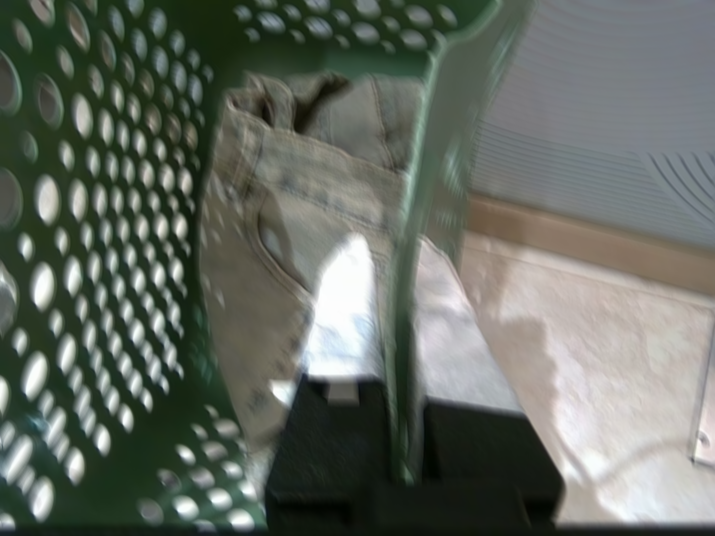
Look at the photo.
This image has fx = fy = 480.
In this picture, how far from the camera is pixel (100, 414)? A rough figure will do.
226 mm
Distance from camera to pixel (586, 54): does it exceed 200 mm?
yes
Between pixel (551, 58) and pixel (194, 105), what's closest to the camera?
pixel (194, 105)
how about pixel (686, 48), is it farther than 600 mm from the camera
no
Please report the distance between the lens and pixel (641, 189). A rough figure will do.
464 mm
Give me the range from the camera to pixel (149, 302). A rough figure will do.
258 mm
